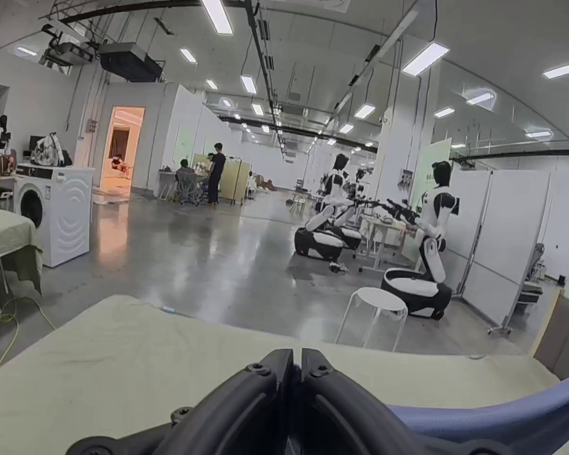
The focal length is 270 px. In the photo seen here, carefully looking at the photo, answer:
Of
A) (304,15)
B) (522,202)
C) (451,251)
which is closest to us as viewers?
(522,202)

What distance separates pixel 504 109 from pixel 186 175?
9.43m

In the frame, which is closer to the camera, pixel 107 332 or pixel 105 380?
pixel 105 380

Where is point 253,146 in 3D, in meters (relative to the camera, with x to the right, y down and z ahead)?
(-0.949, -2.423, 7.787)

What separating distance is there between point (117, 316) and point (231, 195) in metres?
7.09

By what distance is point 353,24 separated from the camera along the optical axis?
5100 millimetres

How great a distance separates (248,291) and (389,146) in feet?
16.08

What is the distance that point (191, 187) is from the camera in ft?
21.21

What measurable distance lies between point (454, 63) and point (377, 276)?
628.9cm

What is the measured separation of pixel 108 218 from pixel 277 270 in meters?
3.01

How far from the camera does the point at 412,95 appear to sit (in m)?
5.35

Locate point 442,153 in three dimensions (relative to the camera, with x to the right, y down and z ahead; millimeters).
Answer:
(2193, -1058, 3235)

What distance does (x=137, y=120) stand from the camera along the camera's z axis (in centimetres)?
637.0

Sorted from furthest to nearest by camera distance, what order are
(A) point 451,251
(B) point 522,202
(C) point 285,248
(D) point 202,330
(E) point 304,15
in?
(E) point 304,15, (C) point 285,248, (A) point 451,251, (B) point 522,202, (D) point 202,330

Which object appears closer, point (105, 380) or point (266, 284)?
point (105, 380)

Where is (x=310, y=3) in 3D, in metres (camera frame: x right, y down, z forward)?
(0.285, -2.736, 2.503)

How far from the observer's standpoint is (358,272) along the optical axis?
11.602 ft

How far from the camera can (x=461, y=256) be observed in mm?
3166

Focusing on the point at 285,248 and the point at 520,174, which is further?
the point at 285,248

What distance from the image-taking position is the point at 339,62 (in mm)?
6739

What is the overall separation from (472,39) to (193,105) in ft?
24.30

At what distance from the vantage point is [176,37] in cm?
653.5

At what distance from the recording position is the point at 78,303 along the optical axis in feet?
4.69
